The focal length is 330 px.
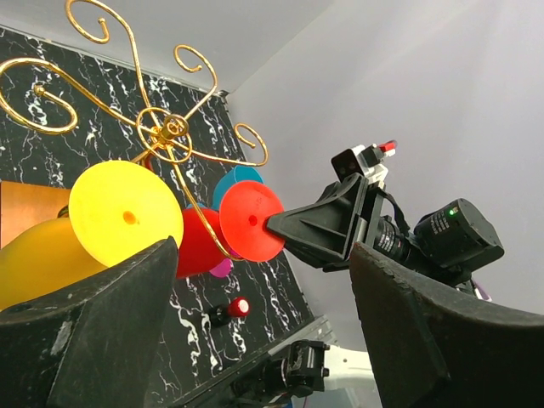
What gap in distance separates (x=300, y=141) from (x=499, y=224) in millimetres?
506

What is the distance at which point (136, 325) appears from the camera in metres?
0.11

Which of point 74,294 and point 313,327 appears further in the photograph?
point 313,327

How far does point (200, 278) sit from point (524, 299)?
2.067 feet

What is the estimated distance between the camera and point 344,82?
84.4 cm

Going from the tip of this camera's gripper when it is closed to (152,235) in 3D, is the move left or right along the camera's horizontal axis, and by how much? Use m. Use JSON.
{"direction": "left", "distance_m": 0.071}

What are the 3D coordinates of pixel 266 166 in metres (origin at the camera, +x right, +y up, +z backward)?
(0.002, 0.120, -1.000)

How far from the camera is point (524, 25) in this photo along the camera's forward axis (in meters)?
0.62

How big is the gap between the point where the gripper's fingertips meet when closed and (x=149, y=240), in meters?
0.10

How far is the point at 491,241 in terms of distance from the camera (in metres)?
0.31

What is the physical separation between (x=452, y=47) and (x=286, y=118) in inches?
17.09

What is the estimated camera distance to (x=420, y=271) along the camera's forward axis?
0.36 m

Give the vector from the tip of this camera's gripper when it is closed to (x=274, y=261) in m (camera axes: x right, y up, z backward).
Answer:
(0.023, -0.124, -0.715)

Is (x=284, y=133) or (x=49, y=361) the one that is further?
(x=284, y=133)

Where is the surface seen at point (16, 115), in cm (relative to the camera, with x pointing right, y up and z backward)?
(-14.3, 5.2, -18.8)

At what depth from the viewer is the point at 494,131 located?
2.129ft

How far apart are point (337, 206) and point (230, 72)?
79.0cm

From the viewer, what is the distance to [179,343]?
565 mm

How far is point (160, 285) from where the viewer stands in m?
0.13

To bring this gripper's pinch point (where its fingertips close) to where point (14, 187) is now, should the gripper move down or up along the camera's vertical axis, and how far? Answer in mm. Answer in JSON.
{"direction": "up", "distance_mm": 45}

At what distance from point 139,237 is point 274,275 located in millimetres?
655

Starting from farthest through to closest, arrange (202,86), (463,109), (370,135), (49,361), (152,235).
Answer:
(202,86)
(370,135)
(463,109)
(152,235)
(49,361)

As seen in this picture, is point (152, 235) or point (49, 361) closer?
point (49, 361)

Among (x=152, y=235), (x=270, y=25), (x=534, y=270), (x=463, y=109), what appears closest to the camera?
(x=152, y=235)

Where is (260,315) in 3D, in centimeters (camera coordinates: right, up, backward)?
(-1.2, -24.3, -73.7)

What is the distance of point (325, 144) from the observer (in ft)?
2.88
